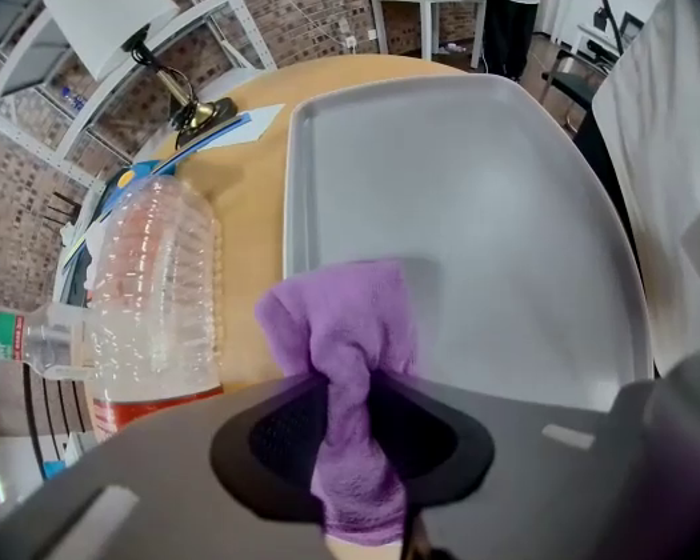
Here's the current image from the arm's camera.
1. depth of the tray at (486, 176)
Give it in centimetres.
The tray at (486, 176) sits about 12.6cm away.
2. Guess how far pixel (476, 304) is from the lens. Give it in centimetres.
Its depth is about 10.9cm.
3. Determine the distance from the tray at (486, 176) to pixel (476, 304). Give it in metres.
Roughly 0.098m in a straight line.
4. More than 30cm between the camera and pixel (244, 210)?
no
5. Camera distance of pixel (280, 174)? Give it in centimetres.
17.8cm.
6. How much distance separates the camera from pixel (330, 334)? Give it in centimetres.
About 9.9cm.
